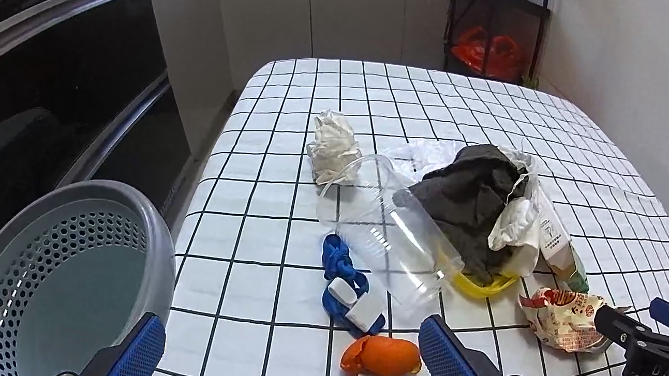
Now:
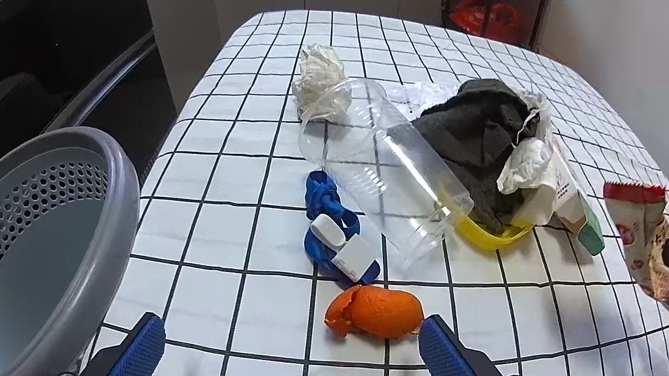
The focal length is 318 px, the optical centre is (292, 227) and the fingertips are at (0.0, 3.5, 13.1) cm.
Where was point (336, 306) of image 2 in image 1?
[349, 353]
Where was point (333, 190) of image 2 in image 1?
[347, 255]
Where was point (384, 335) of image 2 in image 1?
[388, 375]
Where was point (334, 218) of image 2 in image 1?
[347, 280]
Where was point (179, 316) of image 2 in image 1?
[218, 361]
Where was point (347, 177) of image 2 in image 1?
[357, 238]
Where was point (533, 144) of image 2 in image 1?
[521, 205]
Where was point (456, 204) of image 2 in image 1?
[450, 264]
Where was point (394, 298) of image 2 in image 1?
[396, 345]
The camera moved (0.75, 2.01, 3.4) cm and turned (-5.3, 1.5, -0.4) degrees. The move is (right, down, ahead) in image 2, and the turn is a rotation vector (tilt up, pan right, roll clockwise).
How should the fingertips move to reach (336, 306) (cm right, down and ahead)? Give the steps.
Match in image 1: (349, 353)
Lens distortion: too large to triangulate
Depth: about 13.8 cm
Right of the camera = (x - centre x) * depth / focal length = (336 - 292) * 13.8 / 318 = 1.9 cm
Down from the camera = (y - centre y) * depth / focal length = (306 - 227) * 13.8 / 318 = 3.4 cm
From the fingertips = (right, down, depth) - fingertips = (1.9, 3.4, 13.8) - (0.0, 3.5, 13.1) = (1.9, -0.1, 0.7) cm
Between the fingers? maybe
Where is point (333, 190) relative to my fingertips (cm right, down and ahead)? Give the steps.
Match in image 1: (347, 255)
Lens distortion: small
Without the rotation = (347, 255) rotated by (5.3, -1.5, 0.4) degrees = (338, 226)
Shift in y = 226 - 190 = 36 px
Pixels from centre = 226 - 227 = -1 px
Depth = (focal length * move down - pixels from centre * move ahead) / shift = (318 * 2.01 - (-1) * 3.4) / 36 = (639.18 - (-3.4)) / 36 = 642.58 / 36 = 17.8 cm
Right of the camera = (x - centre x) * depth / focal length = (333 - 292) * 17.8 / 318 = 2.3 cm
Down from the camera = (y - centre y) * depth / focal length = (190 - 227) * 17.8 / 318 = -2.1 cm
From the fingertips = (right, down, depth) - fingertips = (2.3, -2.1, 17.8) - (0.0, 3.5, 13.1) = (2.3, -5.6, 4.7) cm
Between the fingers? no
